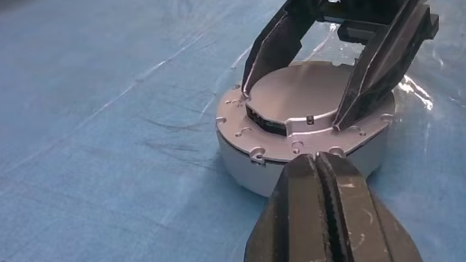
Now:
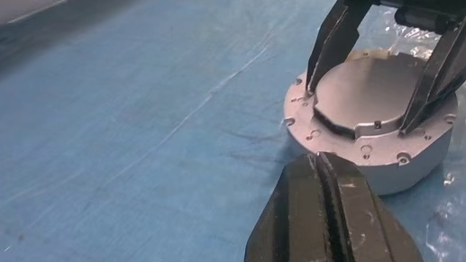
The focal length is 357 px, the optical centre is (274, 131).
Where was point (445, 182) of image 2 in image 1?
hidden
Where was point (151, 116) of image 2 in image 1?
[69, 102]
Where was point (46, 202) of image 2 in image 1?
out of view
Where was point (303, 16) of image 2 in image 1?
[242, 7]
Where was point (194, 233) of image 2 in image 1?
[94, 223]
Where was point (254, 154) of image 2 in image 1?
[170, 143]
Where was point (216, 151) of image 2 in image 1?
[131, 139]
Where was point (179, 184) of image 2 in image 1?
[87, 172]
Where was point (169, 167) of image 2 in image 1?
[79, 154]
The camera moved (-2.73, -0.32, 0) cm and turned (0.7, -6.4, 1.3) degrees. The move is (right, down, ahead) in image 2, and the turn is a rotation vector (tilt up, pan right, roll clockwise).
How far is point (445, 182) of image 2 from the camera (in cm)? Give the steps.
Match in image 1: hidden, so can't triangulate
Depth by eye ≈ 19.4 cm
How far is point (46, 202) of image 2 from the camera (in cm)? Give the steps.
Match in image 1: out of view, so can't triangulate
Depth by eye ≈ 21.9 cm
